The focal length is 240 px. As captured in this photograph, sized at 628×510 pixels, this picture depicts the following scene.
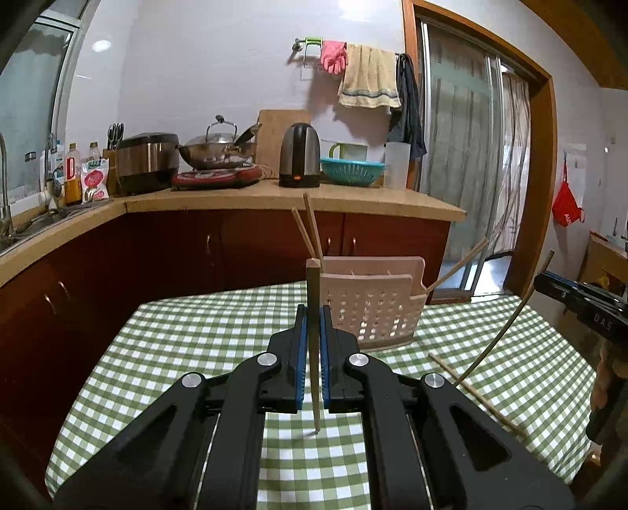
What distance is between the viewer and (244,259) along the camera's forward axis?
720 millimetres

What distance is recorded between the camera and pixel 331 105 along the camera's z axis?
3.451ft

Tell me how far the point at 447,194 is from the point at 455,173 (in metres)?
0.166

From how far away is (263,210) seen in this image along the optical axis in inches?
26.22

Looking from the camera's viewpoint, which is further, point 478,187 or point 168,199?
point 478,187

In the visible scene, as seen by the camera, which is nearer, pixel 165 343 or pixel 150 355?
pixel 150 355

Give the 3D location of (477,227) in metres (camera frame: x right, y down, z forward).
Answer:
(1.259, -0.199, 1.550)

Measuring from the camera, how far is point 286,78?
38.76 inches

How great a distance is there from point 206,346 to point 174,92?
1.337 meters

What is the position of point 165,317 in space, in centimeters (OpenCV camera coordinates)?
(-30.2, 13.1, 41.5)

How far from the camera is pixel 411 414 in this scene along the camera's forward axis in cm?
6.1

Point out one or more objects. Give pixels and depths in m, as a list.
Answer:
- pale pink perforated utensil basket [373, 309]: 0.343 m
- wooden chopstick [314, 290]: 0.108 m
- green checked tablecloth [176, 353]: 0.333 m
- loose chopstick [475, 392]: 0.265 m

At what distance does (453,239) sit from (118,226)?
6.522 ft

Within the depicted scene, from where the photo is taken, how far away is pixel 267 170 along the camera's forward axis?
3.542ft

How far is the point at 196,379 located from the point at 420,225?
75.5cm

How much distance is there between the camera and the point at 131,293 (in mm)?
671

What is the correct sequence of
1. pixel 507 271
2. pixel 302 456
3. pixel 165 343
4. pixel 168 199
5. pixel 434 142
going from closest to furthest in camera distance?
pixel 302 456 < pixel 165 343 < pixel 168 199 < pixel 434 142 < pixel 507 271

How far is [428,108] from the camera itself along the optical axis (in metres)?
1.125
